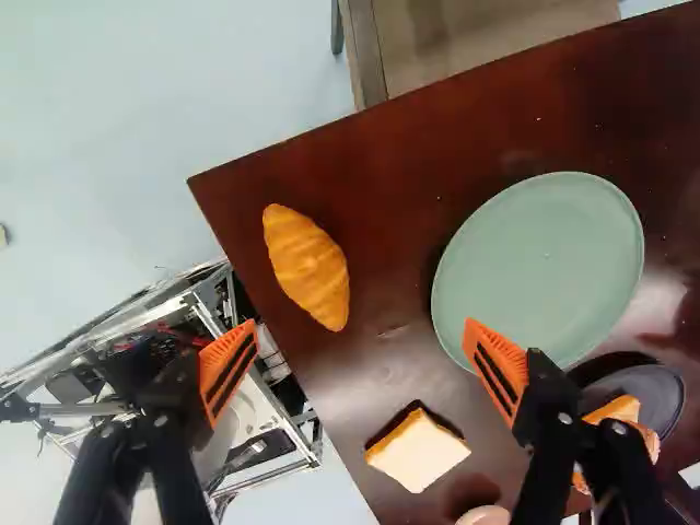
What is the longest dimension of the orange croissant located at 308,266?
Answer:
I'd say 12.1 cm.
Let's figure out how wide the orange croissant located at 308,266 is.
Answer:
About 6.7 cm across.
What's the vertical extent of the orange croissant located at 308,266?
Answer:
It stands 4.5 cm high.
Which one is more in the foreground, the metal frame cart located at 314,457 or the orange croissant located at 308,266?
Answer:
That would be the orange croissant.
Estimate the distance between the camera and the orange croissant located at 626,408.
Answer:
37.6 cm or so.
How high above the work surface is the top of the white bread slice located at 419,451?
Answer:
It reaches 2.1 cm.
